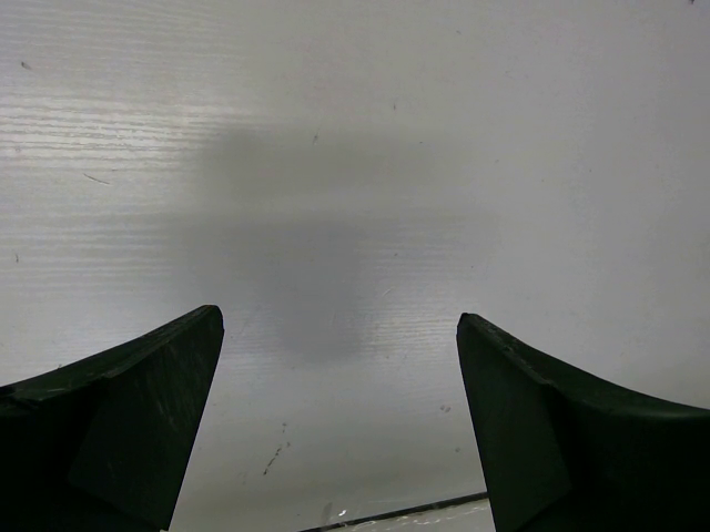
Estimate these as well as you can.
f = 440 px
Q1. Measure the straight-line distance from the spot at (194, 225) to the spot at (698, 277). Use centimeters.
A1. around 40.0 cm

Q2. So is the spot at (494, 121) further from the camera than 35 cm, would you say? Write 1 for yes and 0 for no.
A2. 0

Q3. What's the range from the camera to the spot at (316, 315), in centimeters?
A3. around 27.1 cm

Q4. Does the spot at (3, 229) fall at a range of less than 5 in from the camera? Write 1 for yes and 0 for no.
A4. 0

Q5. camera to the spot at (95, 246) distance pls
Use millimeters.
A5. around 226 mm

